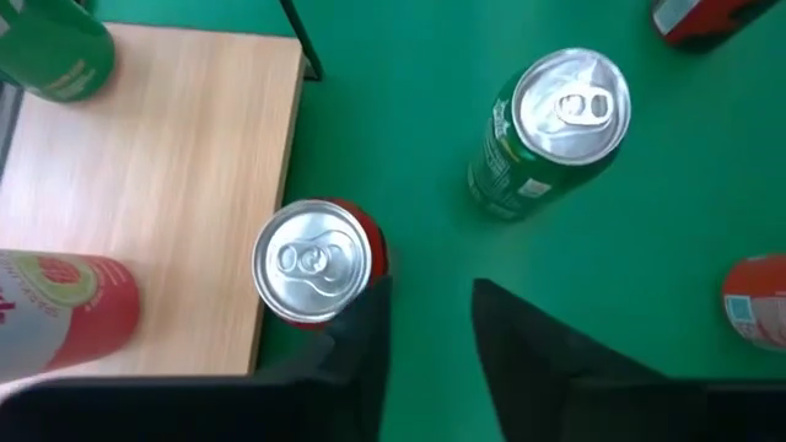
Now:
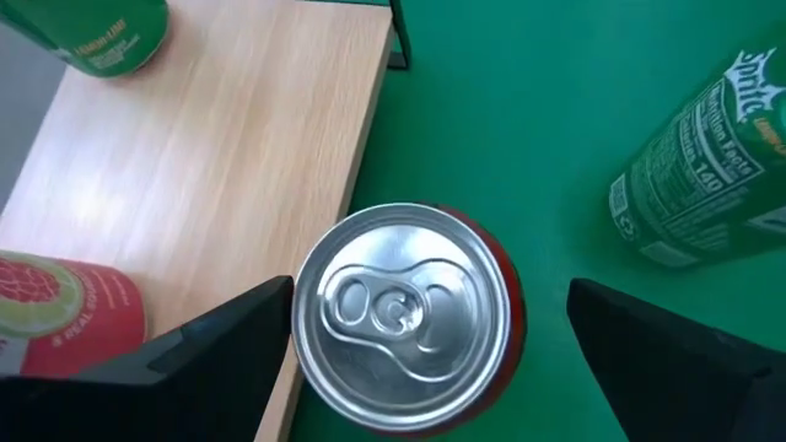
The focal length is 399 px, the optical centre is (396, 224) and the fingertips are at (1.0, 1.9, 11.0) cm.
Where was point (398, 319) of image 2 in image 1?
[313, 265]
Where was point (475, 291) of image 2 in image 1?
[354, 246]
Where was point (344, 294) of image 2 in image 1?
[282, 254]
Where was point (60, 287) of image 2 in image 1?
[80, 273]
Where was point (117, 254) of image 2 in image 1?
[104, 247]
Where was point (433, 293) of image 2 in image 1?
[332, 249]
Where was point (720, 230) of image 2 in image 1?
[510, 196]
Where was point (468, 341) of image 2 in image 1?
[351, 273]
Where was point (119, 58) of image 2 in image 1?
[79, 89]
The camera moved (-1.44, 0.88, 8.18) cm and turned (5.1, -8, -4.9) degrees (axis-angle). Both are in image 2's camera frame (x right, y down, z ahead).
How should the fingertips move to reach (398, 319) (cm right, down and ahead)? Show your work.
Match in image 1: (313, 265)
Lens distortion: small
Without the rotation = (313, 265) rotated by (-5.1, 8, 4.9) degrees = (364, 295)
Parallax in x = 364 - 398 = -34 px
Pixels from centre = 364 - 396 = -32 px
Depth = (focal length * move right - pixels from centre * move ahead) / parallax = (399 * (-1.44) - (-32) * 8.18) / (-34) = (-574.56 - (-261.76)) / (-34) = -312.8 / (-34) = 9.2 cm
Right of the camera = (x - centre x) * depth / focal length = (398 - 396) * 9.2 / 399 = 0.0 cm
Down from the camera = (y - centre y) * depth / focal length = (319 - 224) * 9.2 / 399 = 2.2 cm
Offset = (right, down, depth) - fingertips = (0.0, 2.2, 9.2) - (1.0, 1.9, 11.0) = (-1.0, 0.3, -1.8) cm
Between the fingers? yes
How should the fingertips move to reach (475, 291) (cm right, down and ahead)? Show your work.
Match in image 1: (354, 246)
Lens distortion: small
Without the rotation = (354, 246) rotated by (-5.1, 8, 4.9) degrees = (406, 280)
Parallax in x = 406 - 475 = -69 px
Pixels from centre = 406 - 396 = 10 px
Depth = (focal length * move right - pixels from centre * move ahead) / parallax = (399 * (-1.44) - 10 * 8.18) / (-69) = (-574.56 - 81.8) / (-69) = -656.36 / (-69) = 9.5 cm
Right of the camera = (x - centre x) * depth / focal length = (475 - 396) * 9.5 / 399 = 1.9 cm
Down from the camera = (y - centre y) * depth / focal length = (291 - 224) * 9.5 / 399 = 1.6 cm
Offset = (right, down, depth) - fingertips = (1.9, 1.6, 9.5) - (1.0, 1.9, 11.0) = (0.9, -0.3, -1.5) cm
Between the fingers? yes
